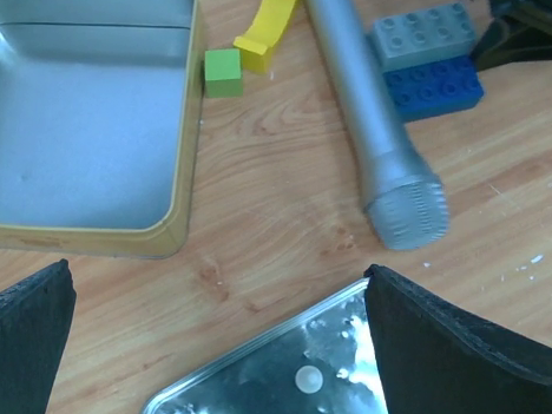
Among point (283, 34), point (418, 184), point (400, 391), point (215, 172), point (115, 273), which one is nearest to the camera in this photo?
point (400, 391)

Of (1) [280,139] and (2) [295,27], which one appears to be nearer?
(1) [280,139]

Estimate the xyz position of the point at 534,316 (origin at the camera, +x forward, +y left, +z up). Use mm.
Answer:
(331, -160, -68)

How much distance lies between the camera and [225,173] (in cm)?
35.7

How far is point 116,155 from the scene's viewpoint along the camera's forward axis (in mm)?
356

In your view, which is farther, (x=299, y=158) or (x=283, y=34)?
(x=283, y=34)

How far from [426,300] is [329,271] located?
219mm

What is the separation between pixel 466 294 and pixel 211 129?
0.204 m

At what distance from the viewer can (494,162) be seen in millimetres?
366

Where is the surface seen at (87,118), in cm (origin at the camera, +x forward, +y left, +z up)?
(36.6, 13.9, 6.5)

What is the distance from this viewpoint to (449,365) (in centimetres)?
9.9

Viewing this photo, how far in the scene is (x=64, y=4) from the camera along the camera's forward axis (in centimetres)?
36.4

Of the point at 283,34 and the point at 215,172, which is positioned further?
the point at 283,34

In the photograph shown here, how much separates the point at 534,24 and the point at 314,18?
0.149 metres

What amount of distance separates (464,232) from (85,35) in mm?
311

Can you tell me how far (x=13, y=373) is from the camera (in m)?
0.100

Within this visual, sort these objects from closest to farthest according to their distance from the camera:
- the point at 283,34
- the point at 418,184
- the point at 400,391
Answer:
the point at 400,391, the point at 418,184, the point at 283,34

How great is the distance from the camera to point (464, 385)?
0.306ft

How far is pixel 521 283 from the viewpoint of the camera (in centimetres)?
33.8

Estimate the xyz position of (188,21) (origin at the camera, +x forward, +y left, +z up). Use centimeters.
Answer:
(37.7, 6.6, 13.8)

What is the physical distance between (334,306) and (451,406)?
0.748 feet

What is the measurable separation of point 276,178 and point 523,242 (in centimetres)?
16.6

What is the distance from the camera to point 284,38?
0.396m
